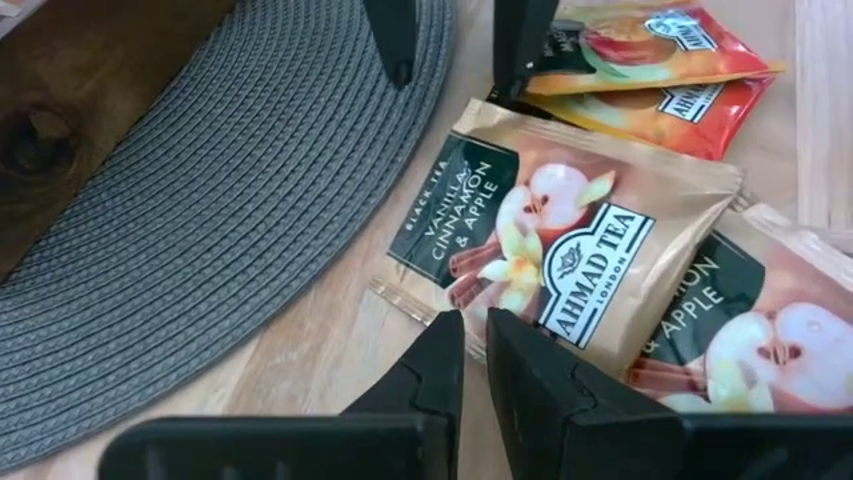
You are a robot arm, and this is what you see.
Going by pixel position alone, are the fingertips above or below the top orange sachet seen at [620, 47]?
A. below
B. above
A.
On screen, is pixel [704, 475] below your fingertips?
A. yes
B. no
A.
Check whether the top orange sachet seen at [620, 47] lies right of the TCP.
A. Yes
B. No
A.
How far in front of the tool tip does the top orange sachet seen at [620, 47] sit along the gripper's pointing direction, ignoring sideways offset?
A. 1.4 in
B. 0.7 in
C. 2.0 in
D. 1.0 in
C.
